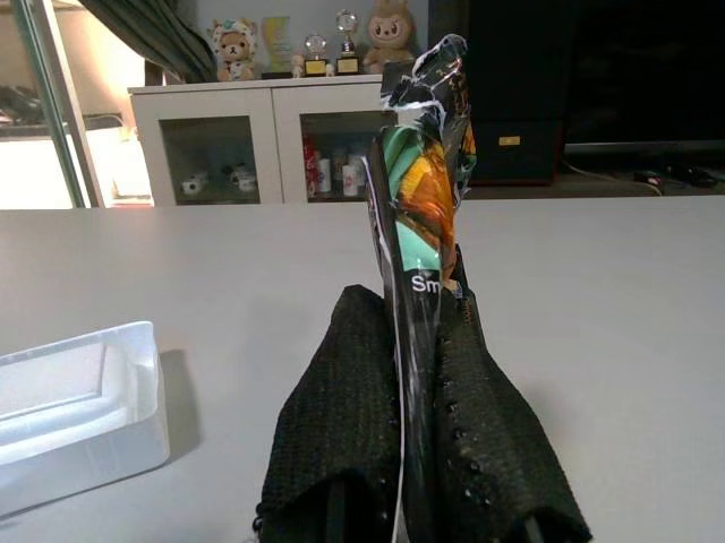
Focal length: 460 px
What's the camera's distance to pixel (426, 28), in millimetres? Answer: ~1142 mm
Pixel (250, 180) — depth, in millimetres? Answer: ~1126 mm
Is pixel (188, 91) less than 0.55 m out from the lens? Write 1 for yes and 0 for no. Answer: 0
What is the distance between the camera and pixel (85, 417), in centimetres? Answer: ~21.2 cm
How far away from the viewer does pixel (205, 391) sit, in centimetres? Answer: ~25.3 cm
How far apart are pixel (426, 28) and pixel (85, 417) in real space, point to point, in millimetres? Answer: ~1185 mm
